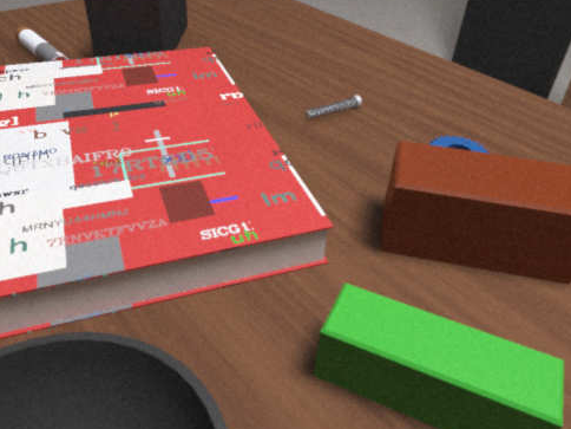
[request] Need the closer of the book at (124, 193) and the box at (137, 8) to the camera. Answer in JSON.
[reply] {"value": "book"}
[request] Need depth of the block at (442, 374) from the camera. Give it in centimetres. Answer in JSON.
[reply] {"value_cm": 15.9}
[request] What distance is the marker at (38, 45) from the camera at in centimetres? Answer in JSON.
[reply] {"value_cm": 38.6}
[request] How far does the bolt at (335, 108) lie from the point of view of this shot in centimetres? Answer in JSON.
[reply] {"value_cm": 34.5}
